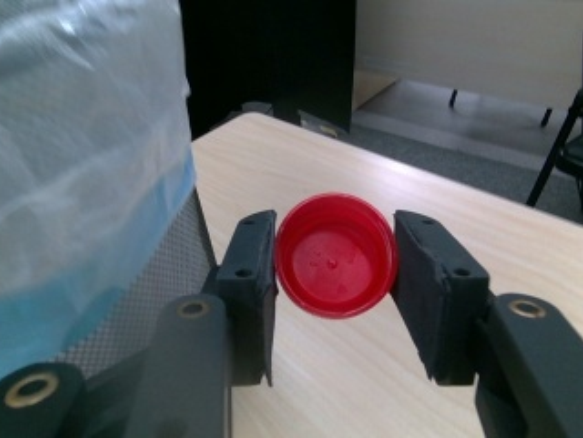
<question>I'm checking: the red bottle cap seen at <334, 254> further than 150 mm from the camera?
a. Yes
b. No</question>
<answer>b</answer>
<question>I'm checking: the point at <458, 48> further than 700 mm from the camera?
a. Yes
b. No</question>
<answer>a</answer>
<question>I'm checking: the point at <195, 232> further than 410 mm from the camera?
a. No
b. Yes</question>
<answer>a</answer>
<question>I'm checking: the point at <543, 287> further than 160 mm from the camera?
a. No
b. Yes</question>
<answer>b</answer>
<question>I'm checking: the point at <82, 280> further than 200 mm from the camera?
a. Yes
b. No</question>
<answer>b</answer>
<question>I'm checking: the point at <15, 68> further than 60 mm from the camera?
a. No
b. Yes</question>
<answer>b</answer>
